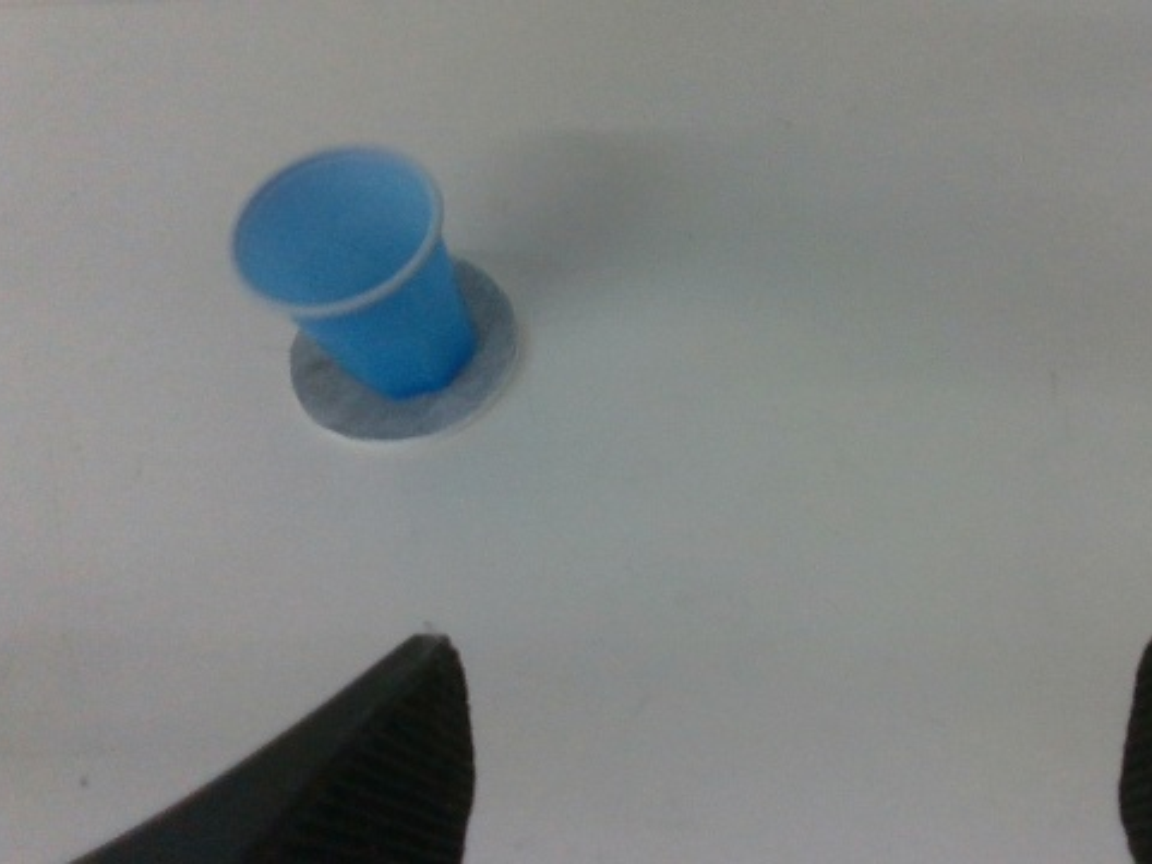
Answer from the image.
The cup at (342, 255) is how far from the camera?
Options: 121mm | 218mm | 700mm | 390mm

390mm

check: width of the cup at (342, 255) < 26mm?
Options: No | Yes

No

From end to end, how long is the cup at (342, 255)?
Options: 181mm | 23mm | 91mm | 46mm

91mm

